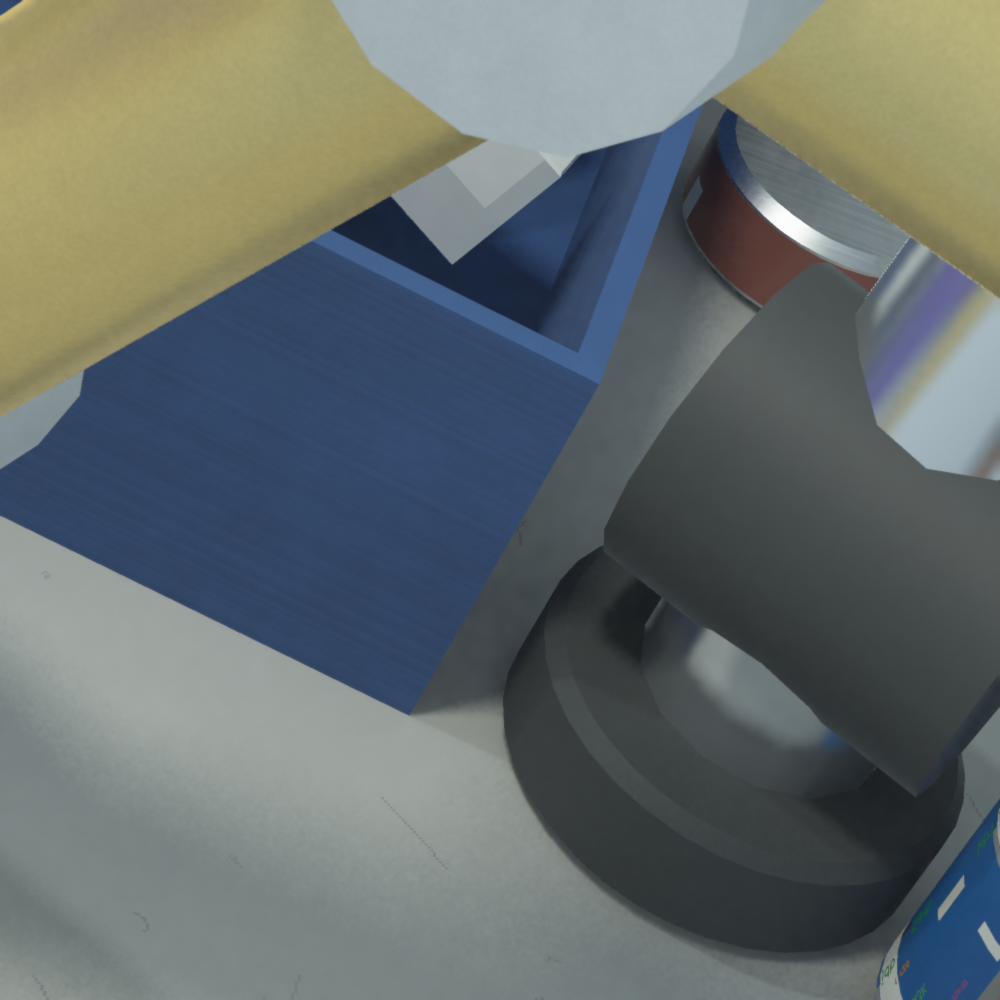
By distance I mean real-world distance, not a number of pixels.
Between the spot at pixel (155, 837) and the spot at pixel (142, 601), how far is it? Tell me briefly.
My estimate is 0.078 m.
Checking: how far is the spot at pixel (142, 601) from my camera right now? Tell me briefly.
0.965 m or so.
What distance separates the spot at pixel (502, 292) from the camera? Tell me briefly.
Roughly 1.112 m from the viewpoint.
